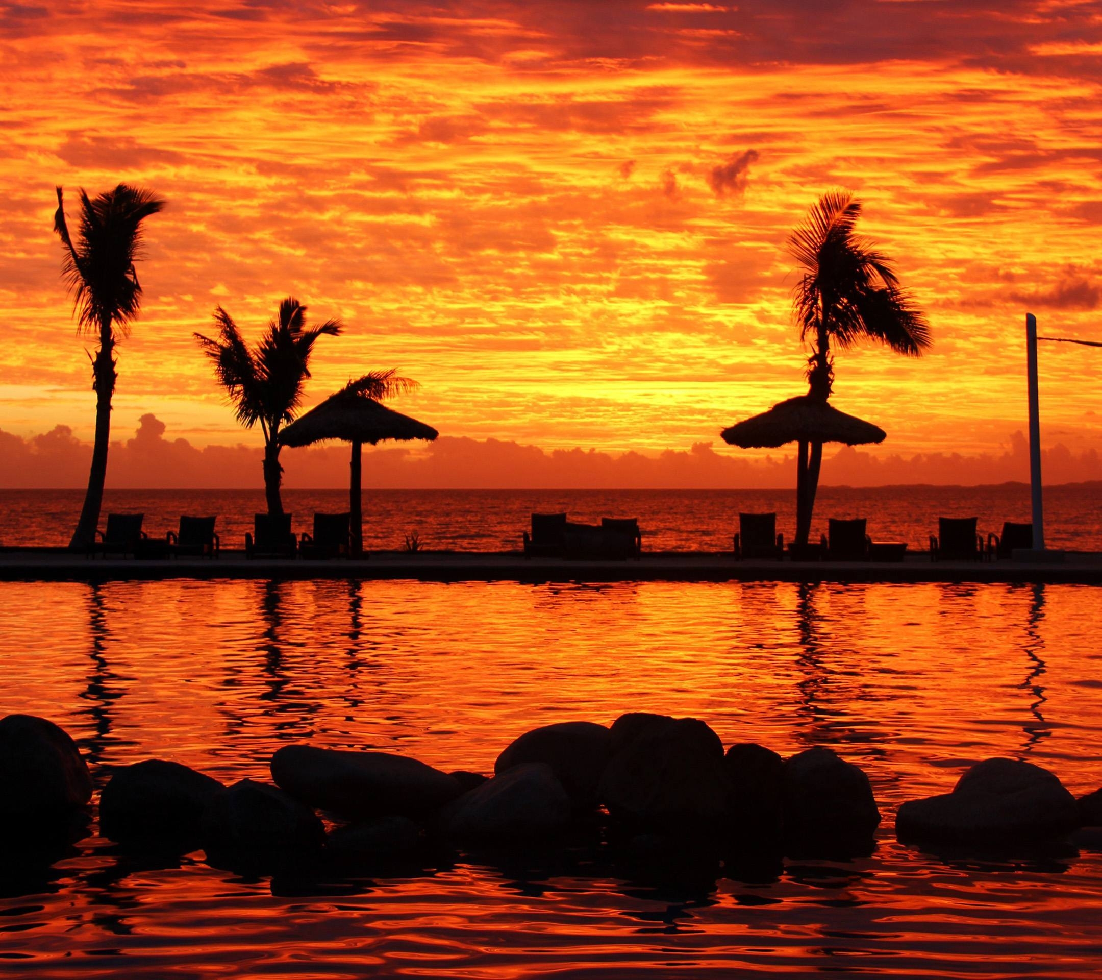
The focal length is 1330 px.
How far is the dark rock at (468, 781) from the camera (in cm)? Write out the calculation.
Opposite edges: (453, 778), (489, 778)
Physical size ≈ 21.5 cm
Size in pixels = 489 - 453 = 36 px
Depth = focal length · physical size / size in pixels = 1330 · 21.5 / 36 = 794.3 cm
